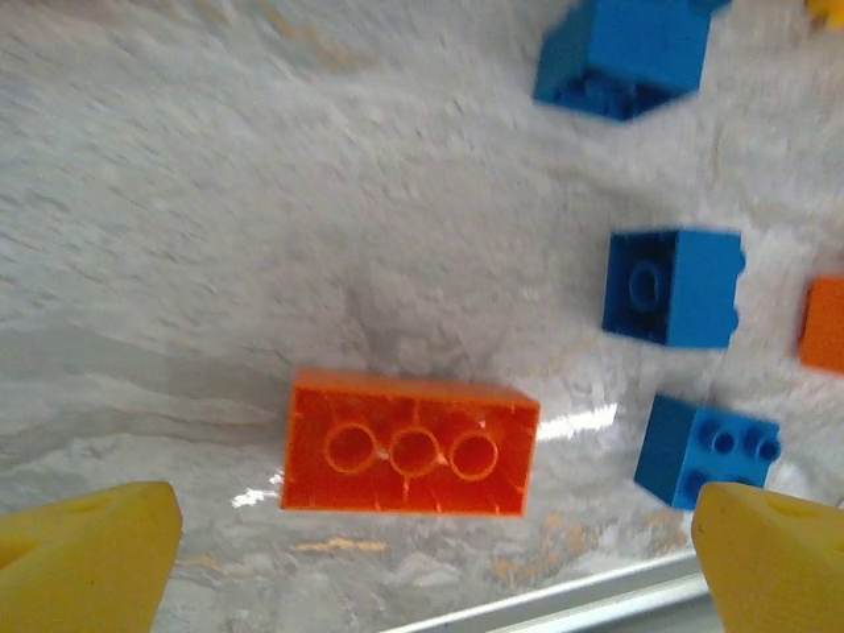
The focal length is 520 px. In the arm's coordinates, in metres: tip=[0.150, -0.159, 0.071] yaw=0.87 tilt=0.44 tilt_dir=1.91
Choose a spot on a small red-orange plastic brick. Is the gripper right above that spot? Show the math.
Small red-orange plastic brick: at (409, 442)
Going straight down, the gripper lands at: (399, 445)
Error right in the picture: about 0.003 m
Error up in the picture: about -0.002 m
Picture right, in the arm's axes = (cos(yaw), sin(yaw)) = (cos(0.87), sin(0.87)) = (0.645, 0.764)
Picture up, in the arm's axes = (-sin(yaw), cos(yaw)) = (-0.764, 0.645)
Move = error right * picture right + error up * picture up = 0.003 * (0.645, 0.764) + (-0.002) * (-0.764, 0.645) = (0.003, 0.001) m
New position = tip + move = (0.150, -0.159) + (0.003, 0.001) = (0.153, -0.158) m
Distance to move = sqrt(0.003^2 + 0.001^2) = 0.003 m
Lined up (within 0.02 m)? 0.003 < 0.02, so yes
